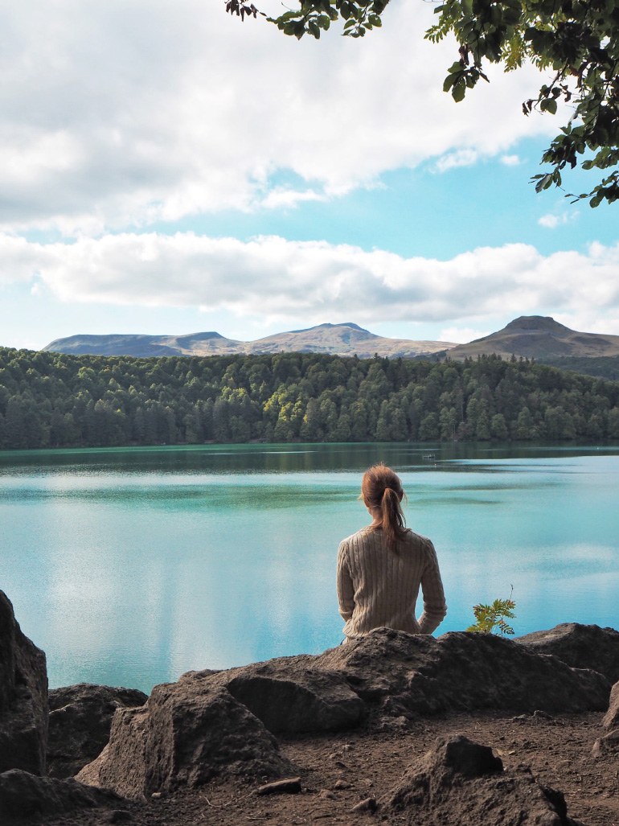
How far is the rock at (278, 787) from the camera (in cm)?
229.5
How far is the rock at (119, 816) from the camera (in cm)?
192.9
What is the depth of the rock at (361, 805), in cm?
211.5
